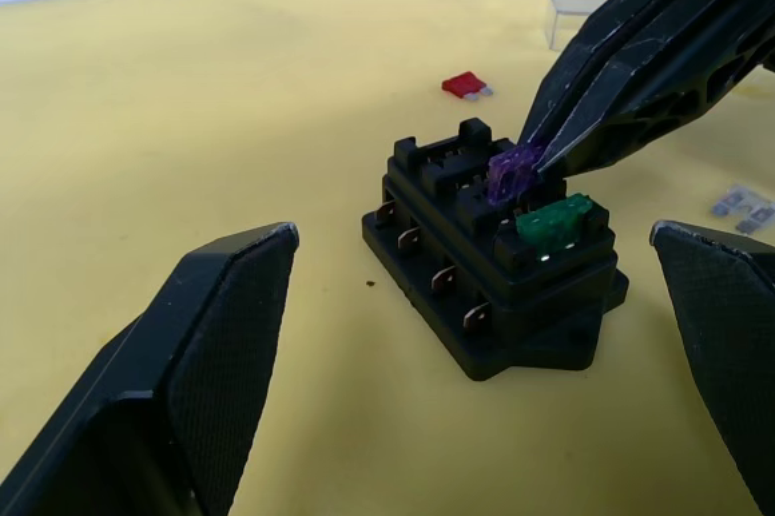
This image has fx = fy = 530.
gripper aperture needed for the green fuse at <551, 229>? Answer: 1.1 cm
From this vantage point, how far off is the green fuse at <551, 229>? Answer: 11.9 cm
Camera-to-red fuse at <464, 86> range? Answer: 24.7 cm
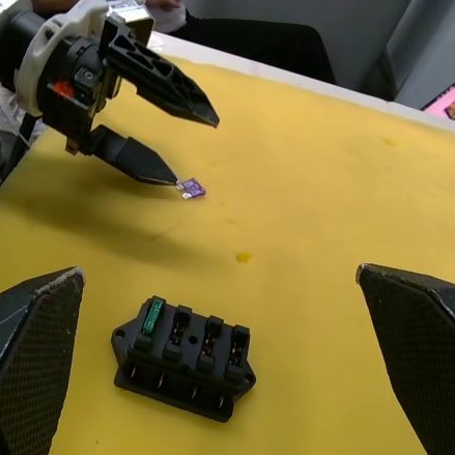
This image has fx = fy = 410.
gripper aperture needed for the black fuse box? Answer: 4.7 cm
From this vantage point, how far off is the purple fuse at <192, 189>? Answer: 33.7 cm
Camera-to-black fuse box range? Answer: 20.4 cm
